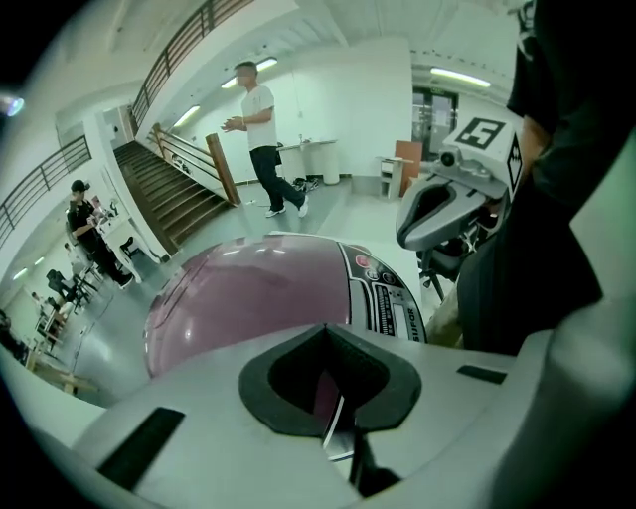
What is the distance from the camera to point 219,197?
236.9 cm

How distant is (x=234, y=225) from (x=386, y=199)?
249.4cm

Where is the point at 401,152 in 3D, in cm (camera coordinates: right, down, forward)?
(137.4, -172.4, 209.2)

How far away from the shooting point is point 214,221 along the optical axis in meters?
2.087

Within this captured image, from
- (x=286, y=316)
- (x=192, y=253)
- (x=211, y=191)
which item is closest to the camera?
(x=286, y=316)

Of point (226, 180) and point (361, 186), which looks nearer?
point (226, 180)

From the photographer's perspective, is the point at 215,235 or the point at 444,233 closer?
the point at 444,233

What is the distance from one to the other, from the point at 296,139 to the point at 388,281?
3.315m

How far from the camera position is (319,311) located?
120 mm

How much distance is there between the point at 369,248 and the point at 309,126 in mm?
2946

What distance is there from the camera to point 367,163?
2.470m

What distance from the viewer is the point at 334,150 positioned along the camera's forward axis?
2190 mm

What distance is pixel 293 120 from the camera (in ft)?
7.405

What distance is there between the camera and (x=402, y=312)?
12.4 cm

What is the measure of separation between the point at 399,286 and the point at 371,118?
298.0 centimetres

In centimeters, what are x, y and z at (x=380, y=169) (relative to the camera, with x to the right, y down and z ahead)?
(109.1, -156.4, 247.3)

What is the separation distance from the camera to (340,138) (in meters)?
2.295
